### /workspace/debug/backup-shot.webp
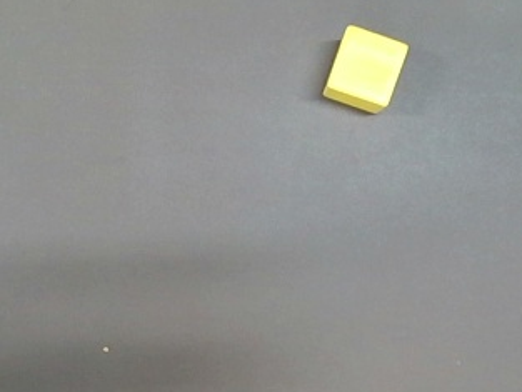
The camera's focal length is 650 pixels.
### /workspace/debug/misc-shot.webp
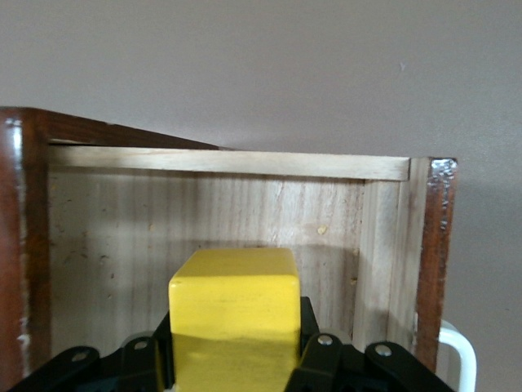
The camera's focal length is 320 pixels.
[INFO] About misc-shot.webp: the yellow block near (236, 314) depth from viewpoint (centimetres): 12.0
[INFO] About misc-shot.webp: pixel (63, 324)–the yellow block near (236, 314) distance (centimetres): 11.5
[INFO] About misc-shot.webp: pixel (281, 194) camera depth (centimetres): 17.1
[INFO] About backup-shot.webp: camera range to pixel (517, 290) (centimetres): 55.8
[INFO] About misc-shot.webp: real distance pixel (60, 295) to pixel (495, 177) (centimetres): 33.8
